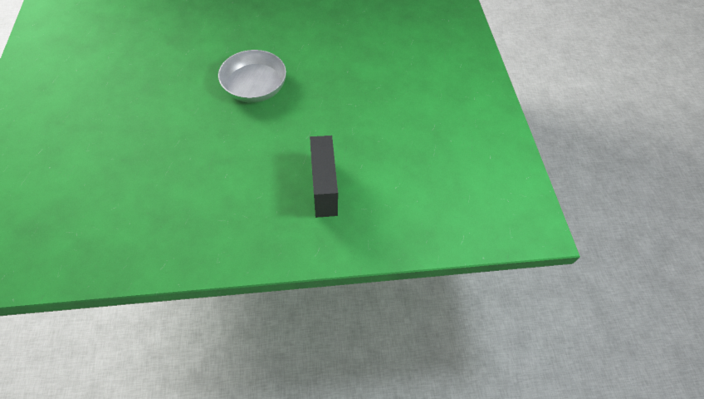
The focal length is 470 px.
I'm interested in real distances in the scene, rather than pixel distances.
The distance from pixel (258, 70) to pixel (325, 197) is 34.2 cm.
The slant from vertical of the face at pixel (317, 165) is 90°.
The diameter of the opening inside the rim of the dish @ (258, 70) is 11.7 cm.
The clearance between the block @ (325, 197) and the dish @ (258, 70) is 14.7 cm.
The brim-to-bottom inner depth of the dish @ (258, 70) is 2.4 cm.
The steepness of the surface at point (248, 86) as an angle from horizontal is 0°.
